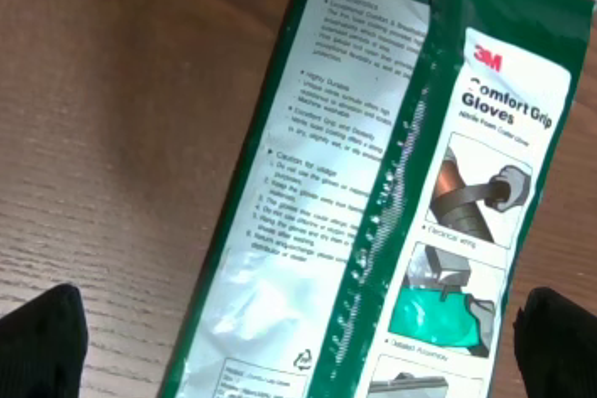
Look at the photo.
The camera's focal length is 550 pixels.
1. Is the package at (x=344, y=322) right of the gripper or left of it?
The package at (x=344, y=322)? right.
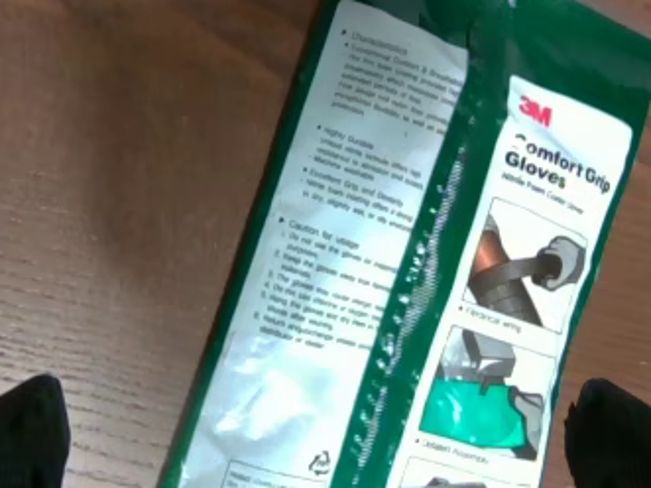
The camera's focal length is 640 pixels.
2. Is the package at (x=368, y=420) right of the gripper or left of it?
The package at (x=368, y=420)? right.
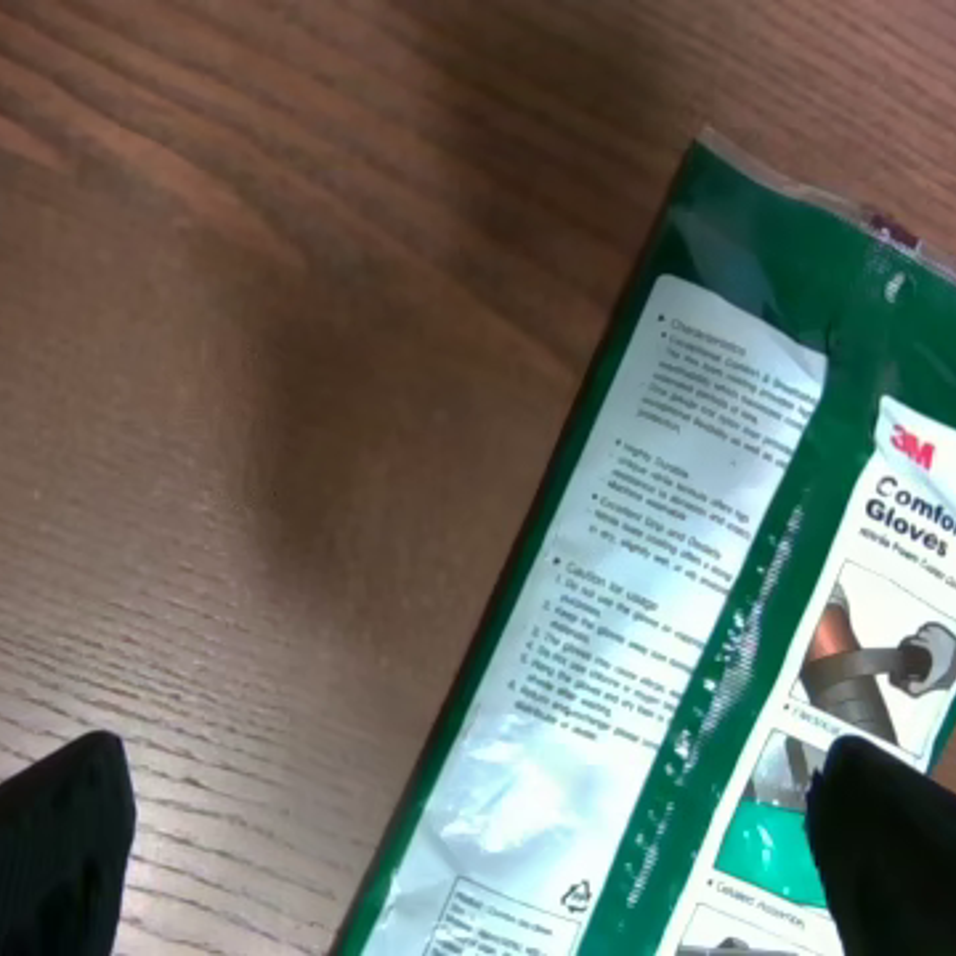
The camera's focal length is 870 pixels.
3. Is the package right of the gripper or left of it?
The package? right.
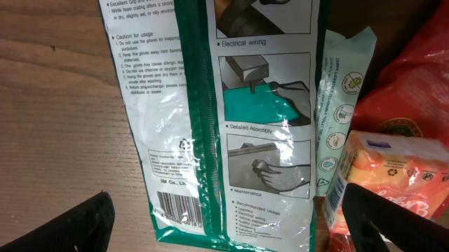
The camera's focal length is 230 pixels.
4. Is the orange snack packet right of the gripper or left of it?
The orange snack packet? right.
